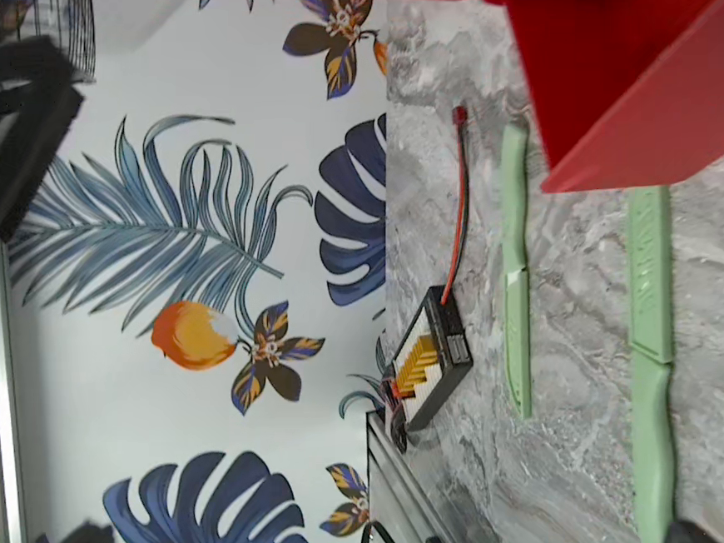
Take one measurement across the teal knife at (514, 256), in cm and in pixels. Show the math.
True size ≈ 16.9 cm
Endpoints: (512, 122), (518, 413)
Apparent size = √((518 - 512)² + (413 - 122)²) = 291 px
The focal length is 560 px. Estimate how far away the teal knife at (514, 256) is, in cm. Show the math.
Depth = focal length × true size / apparent size = 560 × 16.9 / 291 = 32.5 cm
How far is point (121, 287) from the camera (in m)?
0.575
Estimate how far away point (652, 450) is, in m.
0.241
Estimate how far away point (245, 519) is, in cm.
64.6
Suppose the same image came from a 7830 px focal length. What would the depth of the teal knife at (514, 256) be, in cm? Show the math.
Depth = focal length × true size / apparent size = 7830 × 16.9 / 291 = 454.7 cm
